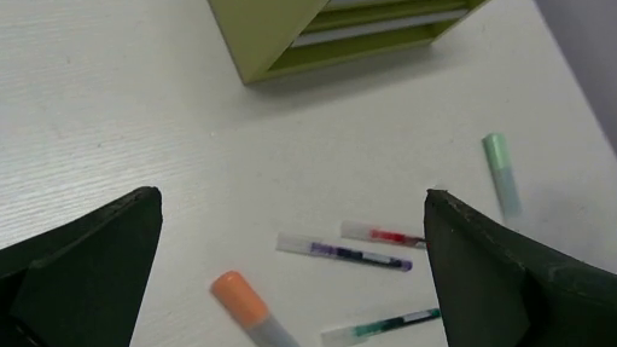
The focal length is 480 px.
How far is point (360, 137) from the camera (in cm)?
48.8
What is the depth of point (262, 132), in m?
0.433
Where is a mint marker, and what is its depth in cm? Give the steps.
Pixel: (494, 142)
Edge pixels: (491, 133), (516, 221)
Apparent span = √((516 - 491)² + (221 - 133)²) = 91 px
Actual span ≈ 10.7 cm
Depth = focal length · actual span / apparent span = 480 · 10.7 / 91 = 56.4 cm
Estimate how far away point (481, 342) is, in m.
0.100
